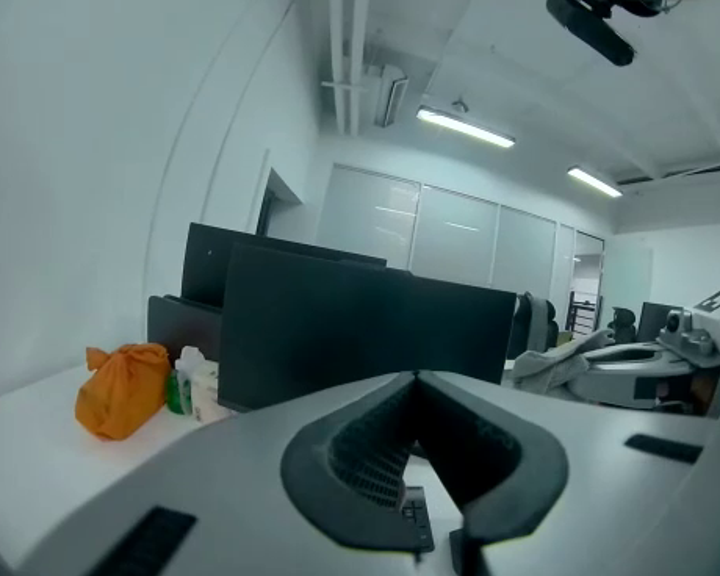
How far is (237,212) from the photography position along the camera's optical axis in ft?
4.658

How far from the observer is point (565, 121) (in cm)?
198.7

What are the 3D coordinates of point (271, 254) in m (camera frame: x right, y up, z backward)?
(-0.160, 0.058, -0.425)

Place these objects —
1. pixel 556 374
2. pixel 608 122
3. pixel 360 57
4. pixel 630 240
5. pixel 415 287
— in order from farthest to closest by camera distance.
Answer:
pixel 630 240 → pixel 608 122 → pixel 360 57 → pixel 415 287 → pixel 556 374

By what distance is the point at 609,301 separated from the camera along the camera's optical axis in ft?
9.196

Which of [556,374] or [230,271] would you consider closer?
[556,374]

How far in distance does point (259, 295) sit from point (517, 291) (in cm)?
358.3

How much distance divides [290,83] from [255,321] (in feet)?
6.554

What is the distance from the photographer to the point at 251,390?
0.440 metres

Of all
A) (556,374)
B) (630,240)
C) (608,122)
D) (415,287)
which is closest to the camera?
(556,374)

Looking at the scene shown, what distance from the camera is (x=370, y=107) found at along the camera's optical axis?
7.955ft

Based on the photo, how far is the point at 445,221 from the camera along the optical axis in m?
2.934

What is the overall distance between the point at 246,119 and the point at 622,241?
5.606 m

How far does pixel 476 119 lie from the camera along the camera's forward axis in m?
2.651

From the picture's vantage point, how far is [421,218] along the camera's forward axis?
2.933 m

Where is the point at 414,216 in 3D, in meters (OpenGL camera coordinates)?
(0.688, 0.933, -2.940)

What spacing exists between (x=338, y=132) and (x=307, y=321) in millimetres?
3174

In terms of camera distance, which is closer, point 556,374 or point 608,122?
point 556,374

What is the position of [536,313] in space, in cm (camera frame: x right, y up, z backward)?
(113.4, -20.1, -128.3)

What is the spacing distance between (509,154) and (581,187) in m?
1.697

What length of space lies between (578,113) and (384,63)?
2549mm

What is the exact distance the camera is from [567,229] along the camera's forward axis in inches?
113.80

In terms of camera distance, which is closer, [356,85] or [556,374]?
[556,374]
